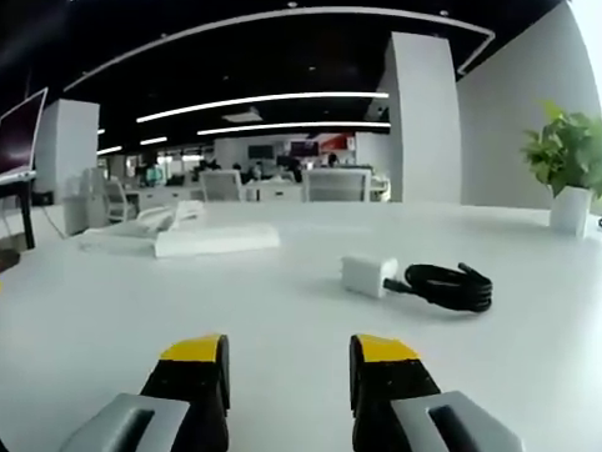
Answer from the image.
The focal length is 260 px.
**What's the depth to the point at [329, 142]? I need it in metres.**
5.00

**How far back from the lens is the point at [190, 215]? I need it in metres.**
0.67

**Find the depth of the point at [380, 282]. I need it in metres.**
0.24

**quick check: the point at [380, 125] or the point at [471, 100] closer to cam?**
point at [471, 100]

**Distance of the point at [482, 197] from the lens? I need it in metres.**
2.95

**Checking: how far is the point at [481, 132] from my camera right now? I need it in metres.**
2.87

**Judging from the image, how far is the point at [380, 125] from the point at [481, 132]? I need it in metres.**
2.26

